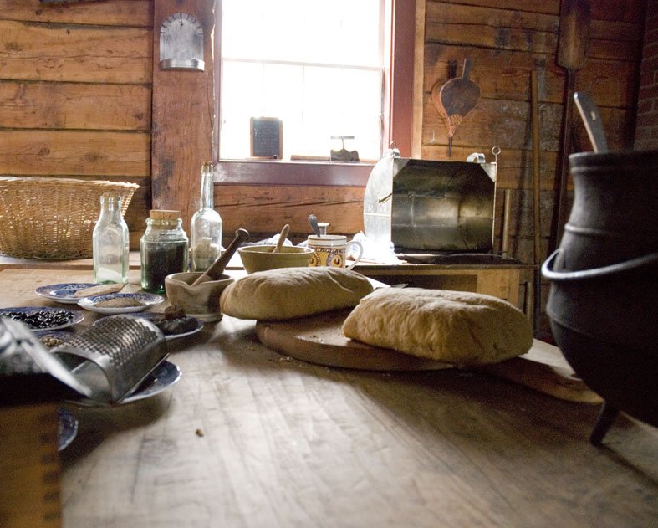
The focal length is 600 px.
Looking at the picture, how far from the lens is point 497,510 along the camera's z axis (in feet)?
1.80

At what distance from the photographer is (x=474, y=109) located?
3.81m

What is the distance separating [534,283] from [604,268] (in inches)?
138

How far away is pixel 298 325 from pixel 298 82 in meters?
2.89

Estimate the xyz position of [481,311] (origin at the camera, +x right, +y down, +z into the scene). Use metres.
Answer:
(0.24, 0.07, 0.94)

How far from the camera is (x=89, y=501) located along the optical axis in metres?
0.55

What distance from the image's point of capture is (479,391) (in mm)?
891

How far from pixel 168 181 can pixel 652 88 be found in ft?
10.2

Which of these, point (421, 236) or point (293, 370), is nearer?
point (293, 370)

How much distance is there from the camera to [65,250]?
8.75ft

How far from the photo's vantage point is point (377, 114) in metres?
3.90

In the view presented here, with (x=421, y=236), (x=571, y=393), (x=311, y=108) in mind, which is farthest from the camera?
(x=311, y=108)

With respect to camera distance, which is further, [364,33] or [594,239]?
[364,33]

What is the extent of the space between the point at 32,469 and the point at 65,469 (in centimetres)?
13

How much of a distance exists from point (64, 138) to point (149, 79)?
22.7 inches

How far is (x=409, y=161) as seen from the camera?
9.48ft

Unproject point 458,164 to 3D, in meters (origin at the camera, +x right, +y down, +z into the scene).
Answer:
(0.66, -0.50, 3.06)

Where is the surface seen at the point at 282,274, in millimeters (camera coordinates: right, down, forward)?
(-98, 21, 1257)

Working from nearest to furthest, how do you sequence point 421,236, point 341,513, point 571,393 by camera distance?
point 341,513 → point 571,393 → point 421,236

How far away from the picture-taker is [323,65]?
377cm

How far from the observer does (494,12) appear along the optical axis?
380 centimetres

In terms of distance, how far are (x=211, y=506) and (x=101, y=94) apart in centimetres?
328

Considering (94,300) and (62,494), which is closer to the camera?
(62,494)
